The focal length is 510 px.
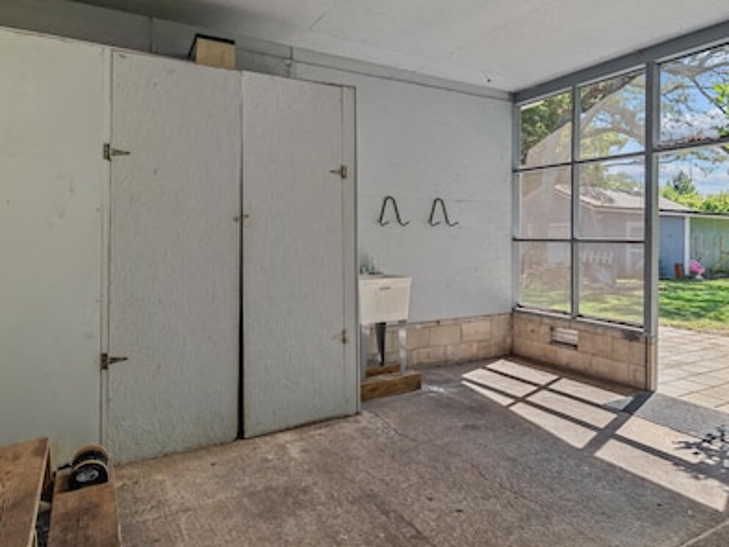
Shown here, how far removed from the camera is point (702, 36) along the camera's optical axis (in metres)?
3.78

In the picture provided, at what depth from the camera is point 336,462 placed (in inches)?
131

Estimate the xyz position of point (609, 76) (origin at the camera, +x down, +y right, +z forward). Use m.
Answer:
(-1.96, 2.45, 4.68)

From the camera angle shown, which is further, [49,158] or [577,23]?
[577,23]

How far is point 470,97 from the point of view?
18.2 feet

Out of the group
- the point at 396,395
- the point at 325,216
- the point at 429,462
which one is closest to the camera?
the point at 429,462

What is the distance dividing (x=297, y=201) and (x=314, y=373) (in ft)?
4.16

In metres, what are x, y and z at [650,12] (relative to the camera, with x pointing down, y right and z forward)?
(-2.00, 2.19, 3.50)

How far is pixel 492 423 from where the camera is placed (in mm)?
3830

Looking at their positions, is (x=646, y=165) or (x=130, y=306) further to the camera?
(x=646, y=165)

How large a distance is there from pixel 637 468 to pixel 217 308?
9.25 ft

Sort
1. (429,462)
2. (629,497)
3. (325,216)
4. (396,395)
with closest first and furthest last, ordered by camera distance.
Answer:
1. (629,497)
2. (429,462)
3. (325,216)
4. (396,395)

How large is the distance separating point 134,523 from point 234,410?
100cm

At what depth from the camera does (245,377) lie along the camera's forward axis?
3687mm

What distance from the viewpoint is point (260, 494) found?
2.99 m

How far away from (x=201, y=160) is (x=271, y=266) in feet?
2.78

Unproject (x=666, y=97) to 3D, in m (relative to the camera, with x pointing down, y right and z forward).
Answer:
(-1.60, 2.76, 4.22)

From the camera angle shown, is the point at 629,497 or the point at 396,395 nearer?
the point at 629,497

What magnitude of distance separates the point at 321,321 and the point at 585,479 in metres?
2.03

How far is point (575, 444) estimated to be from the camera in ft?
11.2

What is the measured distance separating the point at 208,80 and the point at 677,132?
3880 millimetres

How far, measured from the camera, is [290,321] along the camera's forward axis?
3.80 m

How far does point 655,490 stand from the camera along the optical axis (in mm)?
2762
